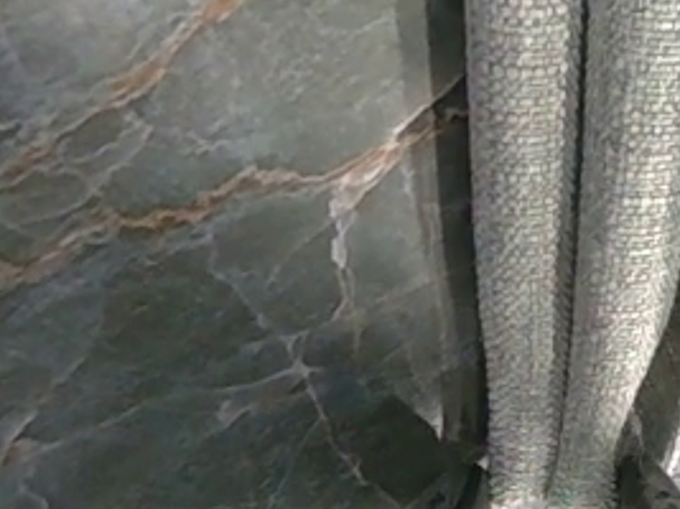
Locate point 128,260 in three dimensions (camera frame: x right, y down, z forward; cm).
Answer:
(-1.9, 0.1, 10.7)

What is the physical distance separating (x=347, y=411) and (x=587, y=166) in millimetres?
40

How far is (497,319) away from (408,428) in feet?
0.060

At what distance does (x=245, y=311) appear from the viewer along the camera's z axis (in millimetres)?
116

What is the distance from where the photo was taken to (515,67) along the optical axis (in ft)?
0.374

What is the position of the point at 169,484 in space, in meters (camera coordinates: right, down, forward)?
(-0.017, 0.025, 0.120)

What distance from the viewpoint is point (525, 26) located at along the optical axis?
11.2cm

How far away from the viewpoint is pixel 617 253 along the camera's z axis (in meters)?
0.126

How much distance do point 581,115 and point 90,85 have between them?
5.1cm

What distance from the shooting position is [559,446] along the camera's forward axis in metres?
0.142

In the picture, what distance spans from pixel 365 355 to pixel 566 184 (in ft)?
0.099

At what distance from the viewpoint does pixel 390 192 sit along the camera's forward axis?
4.73 inches

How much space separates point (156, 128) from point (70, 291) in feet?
0.055

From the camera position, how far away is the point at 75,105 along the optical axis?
98mm

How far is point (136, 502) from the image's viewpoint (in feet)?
0.390

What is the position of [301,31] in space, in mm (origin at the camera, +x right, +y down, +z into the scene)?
(-3, -20, 107)

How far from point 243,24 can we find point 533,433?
67mm

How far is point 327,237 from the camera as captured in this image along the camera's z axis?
4.64 inches
